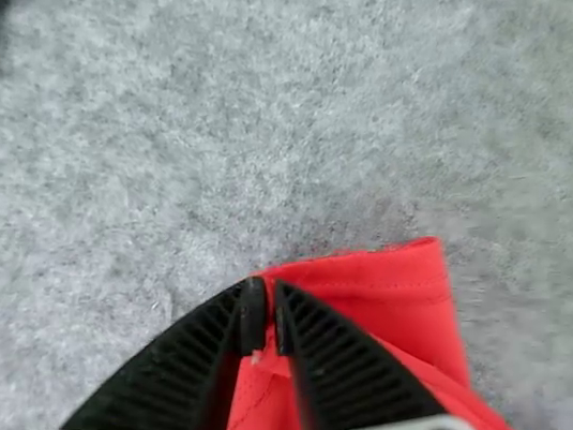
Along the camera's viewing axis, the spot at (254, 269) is 15.0 centimetres out.
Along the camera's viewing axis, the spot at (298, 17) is 13.3 centimetres out.
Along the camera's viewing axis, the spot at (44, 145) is 13.3 centimetres out.
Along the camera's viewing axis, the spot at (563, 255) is 16.5 centimetres out.
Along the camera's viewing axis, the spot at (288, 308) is 11.9 centimetres out.
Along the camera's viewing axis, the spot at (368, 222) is 15.2 centimetres out.
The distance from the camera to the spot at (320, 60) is 13.7 centimetres.
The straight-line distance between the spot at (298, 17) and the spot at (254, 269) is 7.4 centimetres.
